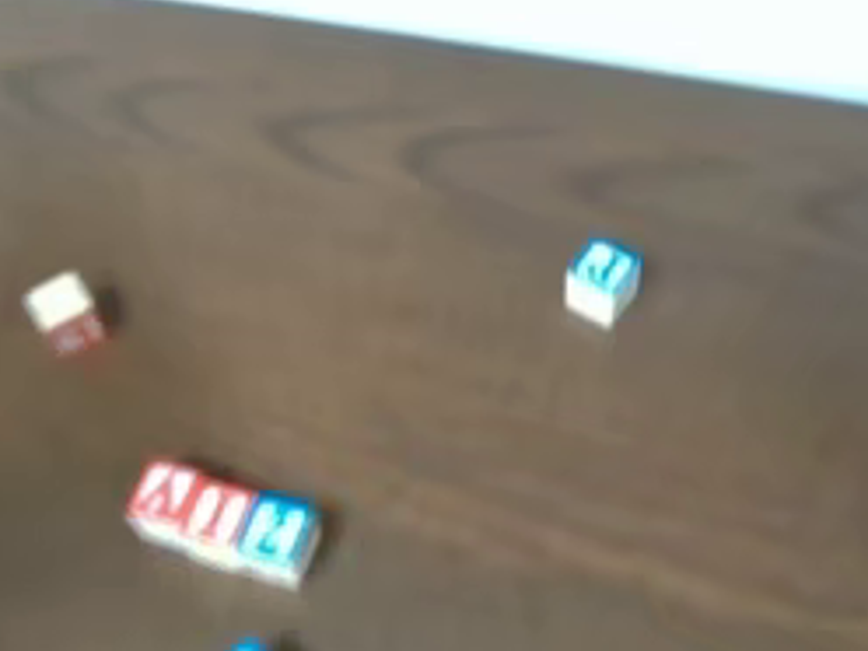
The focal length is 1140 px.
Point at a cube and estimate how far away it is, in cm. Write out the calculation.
Position in the image: (285, 519)
Opposite edges: (266, 580), (293, 497)
Size in pixels = √((293 − 266)² + (580 − 497)²) = 87 px
True size ≈ 4.3 cm
Distance = focal length × true size ÷ size in pixels = 1140 × 4.3 ÷ 87 = 56.3 cm
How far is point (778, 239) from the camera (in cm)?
65.2
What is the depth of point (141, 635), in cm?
55.9
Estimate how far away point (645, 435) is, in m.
0.592
